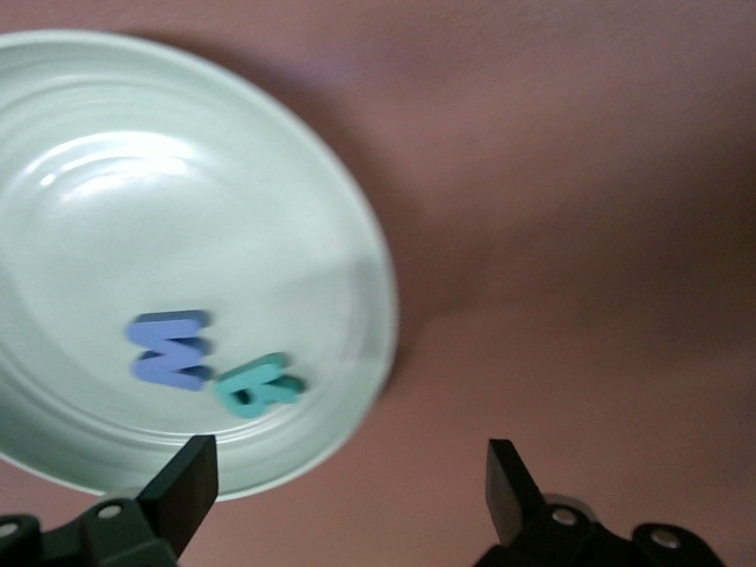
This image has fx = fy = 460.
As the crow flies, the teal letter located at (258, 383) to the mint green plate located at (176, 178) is 4 in.
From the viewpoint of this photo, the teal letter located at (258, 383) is 8 in away.
